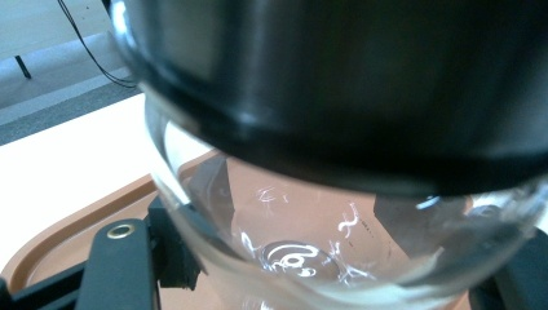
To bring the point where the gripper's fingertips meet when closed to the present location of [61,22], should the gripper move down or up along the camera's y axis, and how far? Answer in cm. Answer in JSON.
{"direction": "up", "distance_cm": 53.7}

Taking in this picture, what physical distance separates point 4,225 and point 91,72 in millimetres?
1410

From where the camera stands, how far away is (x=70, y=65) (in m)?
1.448

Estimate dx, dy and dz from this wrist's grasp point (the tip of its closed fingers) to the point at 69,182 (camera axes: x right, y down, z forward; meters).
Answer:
(-0.228, 0.022, 0.183)

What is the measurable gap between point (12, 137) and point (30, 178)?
3.833 ft

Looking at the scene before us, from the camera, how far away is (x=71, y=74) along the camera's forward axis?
140.3 centimetres

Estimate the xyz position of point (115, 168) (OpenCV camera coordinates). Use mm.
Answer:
(-175, 15, 309)

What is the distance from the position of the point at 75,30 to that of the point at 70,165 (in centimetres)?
115.7

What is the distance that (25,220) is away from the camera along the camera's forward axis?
26.9 cm

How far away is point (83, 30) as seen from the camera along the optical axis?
1168 millimetres

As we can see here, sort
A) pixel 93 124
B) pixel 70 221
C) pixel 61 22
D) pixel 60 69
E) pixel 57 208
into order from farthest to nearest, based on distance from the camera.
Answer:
pixel 60 69
pixel 61 22
pixel 93 124
pixel 57 208
pixel 70 221

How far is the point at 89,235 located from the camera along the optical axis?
0.559 feet

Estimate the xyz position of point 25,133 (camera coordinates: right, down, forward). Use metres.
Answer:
(-1.031, -0.089, 1.152)

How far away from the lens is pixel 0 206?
279 mm

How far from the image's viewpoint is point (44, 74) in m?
1.402

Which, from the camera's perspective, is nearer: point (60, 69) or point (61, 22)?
point (61, 22)

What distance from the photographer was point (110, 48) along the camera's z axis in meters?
1.524

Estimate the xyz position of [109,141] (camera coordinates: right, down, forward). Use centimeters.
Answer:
(-19.7, -1.7, 33.3)

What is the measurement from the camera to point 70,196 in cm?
28.6

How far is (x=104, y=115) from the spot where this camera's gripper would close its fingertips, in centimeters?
34.1

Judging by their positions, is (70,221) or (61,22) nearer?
(70,221)

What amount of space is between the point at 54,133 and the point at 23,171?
56mm

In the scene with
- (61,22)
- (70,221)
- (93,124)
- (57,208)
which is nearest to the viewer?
(70,221)

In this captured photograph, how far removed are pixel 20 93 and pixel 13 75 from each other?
0.169m

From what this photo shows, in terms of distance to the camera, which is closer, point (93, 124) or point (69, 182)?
point (69, 182)
